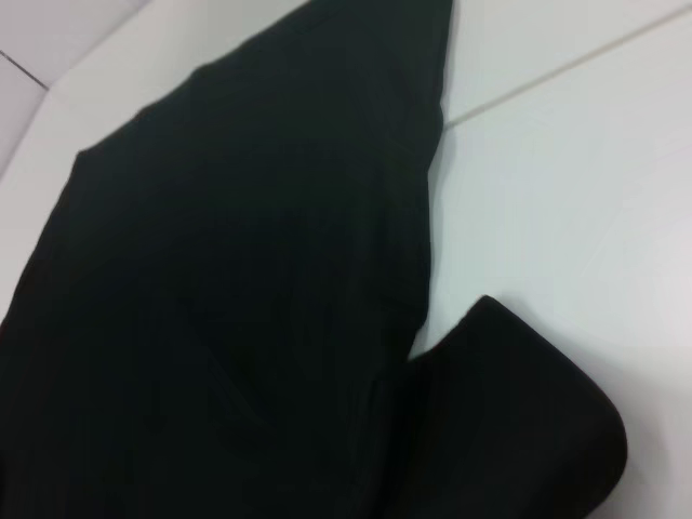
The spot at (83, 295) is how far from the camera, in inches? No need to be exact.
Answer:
Around 23 in.
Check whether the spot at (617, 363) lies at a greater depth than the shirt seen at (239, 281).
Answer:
Nope.
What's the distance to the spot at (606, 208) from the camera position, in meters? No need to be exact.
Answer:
Around 0.29 m.
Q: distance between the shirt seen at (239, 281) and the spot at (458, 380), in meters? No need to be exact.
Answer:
Around 0.20 m.
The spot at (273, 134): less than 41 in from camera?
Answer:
Yep.
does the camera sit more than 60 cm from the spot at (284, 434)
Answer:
Nope.
